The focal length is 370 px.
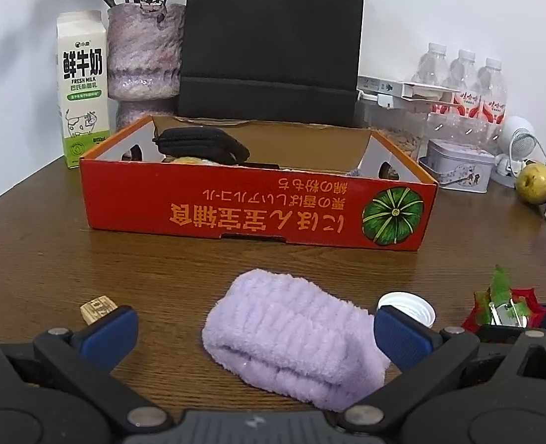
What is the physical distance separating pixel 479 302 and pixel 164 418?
22.2cm

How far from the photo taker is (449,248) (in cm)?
35.3

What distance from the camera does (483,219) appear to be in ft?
1.415

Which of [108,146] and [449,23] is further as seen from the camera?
[449,23]

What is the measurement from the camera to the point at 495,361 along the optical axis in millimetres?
81

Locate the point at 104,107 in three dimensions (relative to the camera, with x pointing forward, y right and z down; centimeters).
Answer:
(47.8, -24.2, -16.5)

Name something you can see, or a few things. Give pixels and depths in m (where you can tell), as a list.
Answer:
- black pouch (199, 145): 0.326 m
- lilac rolled towel (293, 341): 0.172 m
- black paper bag (271, 40): 0.469 m
- small tan block (97, 309)
- open red cardboard box (259, 214): 0.319 m
- milk carton (83, 90): 0.448 m

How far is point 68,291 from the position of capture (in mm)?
242

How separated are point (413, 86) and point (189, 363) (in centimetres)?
44.1

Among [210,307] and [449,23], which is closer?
[210,307]

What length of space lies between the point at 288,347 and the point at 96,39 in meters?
0.477

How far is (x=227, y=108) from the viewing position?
0.506 metres

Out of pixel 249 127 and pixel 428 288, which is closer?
pixel 428 288

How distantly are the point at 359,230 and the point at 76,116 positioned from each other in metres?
0.409

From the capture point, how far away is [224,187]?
1.005 ft

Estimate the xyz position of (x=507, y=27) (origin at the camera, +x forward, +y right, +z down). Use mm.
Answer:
(531, 452, -367)

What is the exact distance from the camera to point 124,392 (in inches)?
2.58

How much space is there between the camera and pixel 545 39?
1.743 ft
